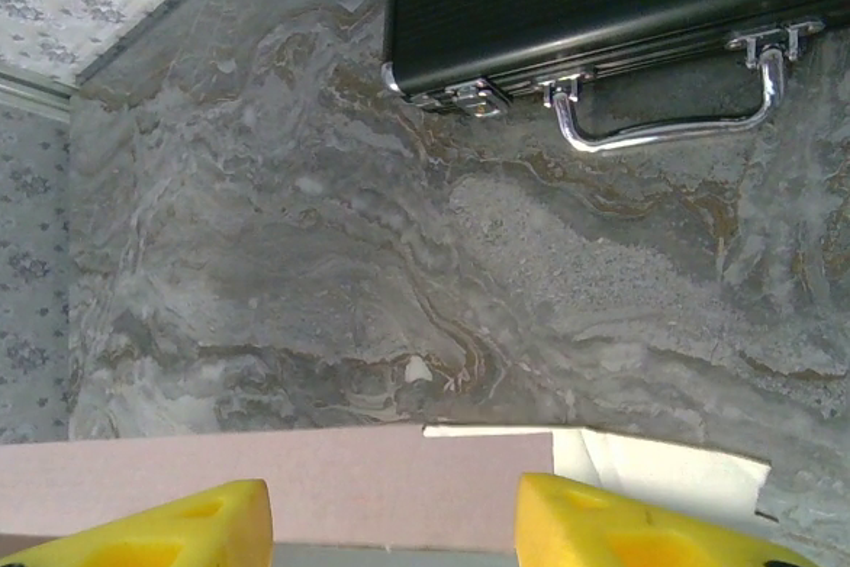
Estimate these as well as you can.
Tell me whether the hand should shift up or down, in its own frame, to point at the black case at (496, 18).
up
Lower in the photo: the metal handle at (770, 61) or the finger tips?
The finger tips.
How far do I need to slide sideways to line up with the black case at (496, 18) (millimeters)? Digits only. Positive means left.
-56
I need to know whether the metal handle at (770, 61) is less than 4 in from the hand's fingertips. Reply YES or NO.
NO.
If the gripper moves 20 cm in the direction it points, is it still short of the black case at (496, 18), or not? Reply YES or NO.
YES.
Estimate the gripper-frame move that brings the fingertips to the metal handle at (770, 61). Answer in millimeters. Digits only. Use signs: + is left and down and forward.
(-168, -58, 196)
